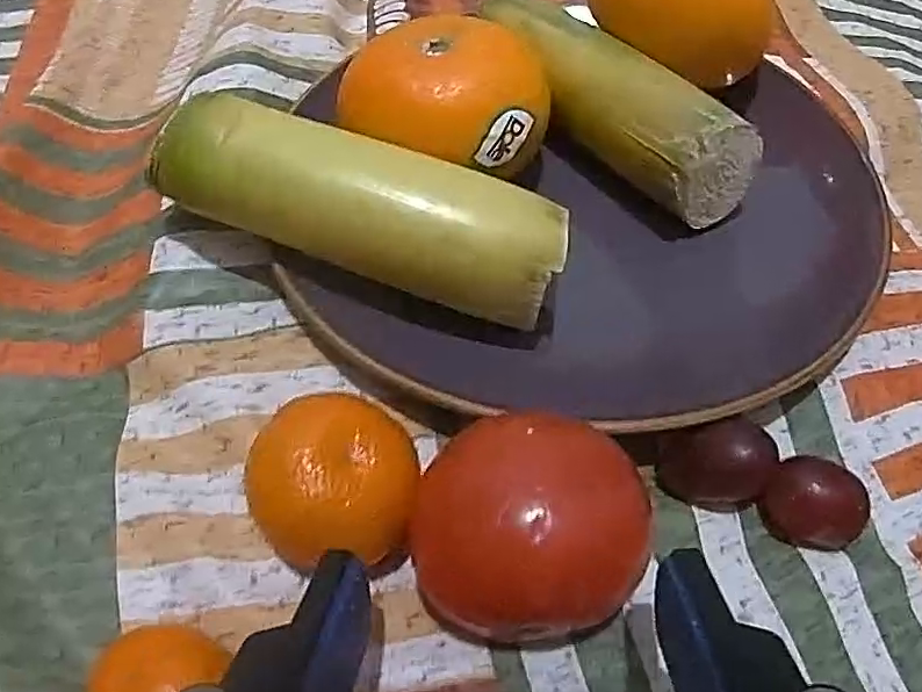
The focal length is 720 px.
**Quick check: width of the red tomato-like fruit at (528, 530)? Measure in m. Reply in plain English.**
The red tomato-like fruit at (528, 530): about 0.044 metres.

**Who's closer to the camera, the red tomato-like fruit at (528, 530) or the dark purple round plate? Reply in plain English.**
The red tomato-like fruit, I think.

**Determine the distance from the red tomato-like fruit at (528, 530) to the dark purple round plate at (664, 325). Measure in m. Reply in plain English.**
Close to 0.088 metres.

